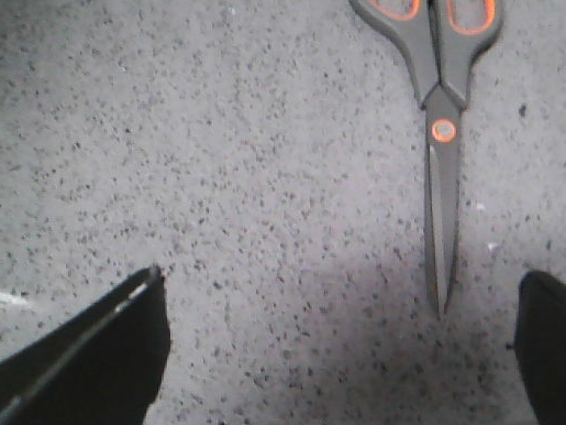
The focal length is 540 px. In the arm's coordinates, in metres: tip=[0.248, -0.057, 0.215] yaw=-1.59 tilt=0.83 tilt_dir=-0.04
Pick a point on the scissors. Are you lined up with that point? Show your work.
Scissors: pixel (440, 50)
Where the gripper would land if lowered straight down: (347, 364)
Gap right in the image ≈ 0.048 m
Gap up in the image ≈ 0.142 m
Image right, in the arm's axes = (cos(yaw), sin(yaw)) = (cos(-1.59), sin(-1.59)) = (-0.019, -1.000)
Image up, in the arm's axes = (-sin(yaw), cos(yaw)) = (1.000, -0.019)
Move = gap right × image right + gap up × image up = 0.048 × (-0.019, -1.000) + 0.142 × (1.000, -0.019) = (0.141, -0.051) m
New position = tip + move = (0.248, -0.057) + (0.141, -0.051) = (0.389, -0.108) m
Length of the move = √(0.141² + (-0.051)²) = 0.150 m
Lined up (within 0.02 m)? 0.150 ≥ 0.02, so no
